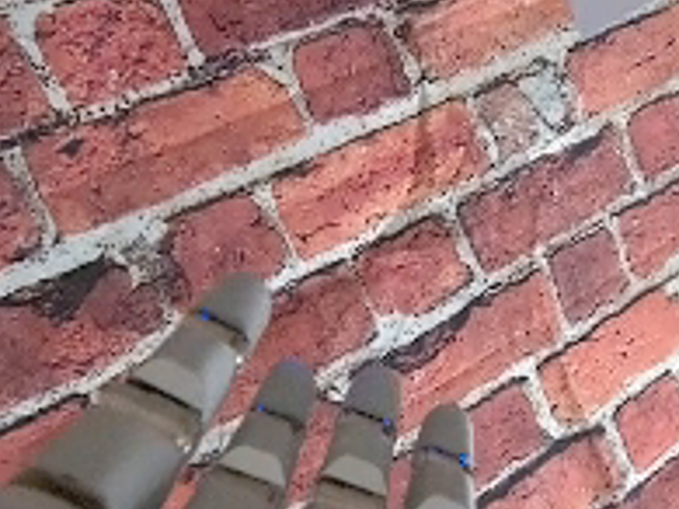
In this image, the depth of the point at (x=43, y=74) is roughly 54 cm.
Between the point at (x=283, y=308) and the point at (x=666, y=200), the lens is nearest to the point at (x=283, y=308).
The point at (x=482, y=305) appears at a camera distance of 61 cm.
In the real scene, the point at (x=666, y=200) and the point at (x=426, y=47) are separated by 27 cm, point to point.
Relative to the camera, the point at (x=349, y=74) sits at a depth of 61 cm.
Between the point at (x=426, y=47) and the point at (x=120, y=294), the one more in the foreground is the point at (x=120, y=294).
